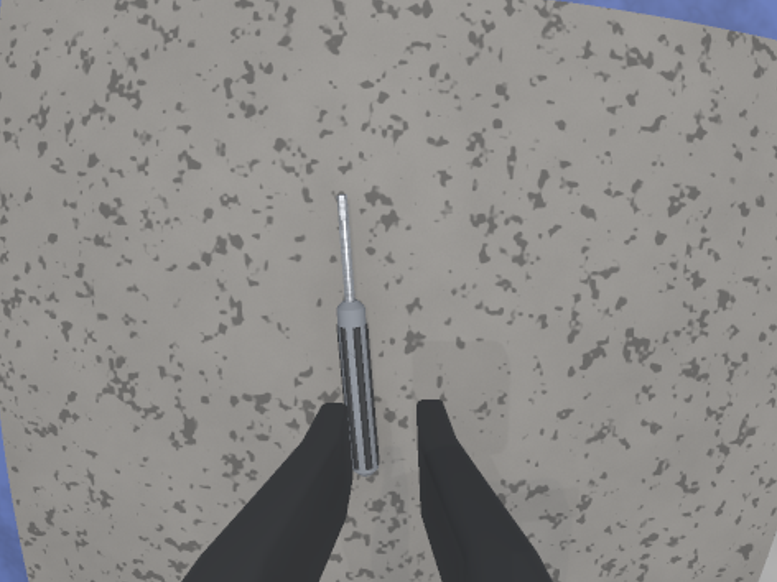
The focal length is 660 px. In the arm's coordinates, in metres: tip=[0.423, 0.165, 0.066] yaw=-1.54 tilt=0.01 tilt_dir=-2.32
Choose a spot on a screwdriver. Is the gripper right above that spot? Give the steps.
Screwdriver: pixel (356, 360)
Going straight down, the gripper lands at: (390, 326)
Offset right in the image ≈ -0.014 m
Offset up in the image ≈ -0.011 m
Image right, in the arm's axes = (cos(yaw), sin(yaw)) = (cos(-1.54), sin(-1.54)) = (0.031, -1.000)
Image up, in the arm's axes = (-sin(yaw), cos(yaw)) = (1.000, 0.031)
Move = offset right × image right + offset up × image up = -0.014 × (0.031, -1.000) + (-0.011) × (1.000, 0.031) = (-0.011, 0.014) m
Target = tip + move = (0.423, 0.165) + (-0.011, 0.014) = (0.412, 0.179) m
Distance to move = √((-0.011)² + 0.014²) = 0.018 m
Lined up (within 0.02 m)? 0.018 < 0.02, so yes
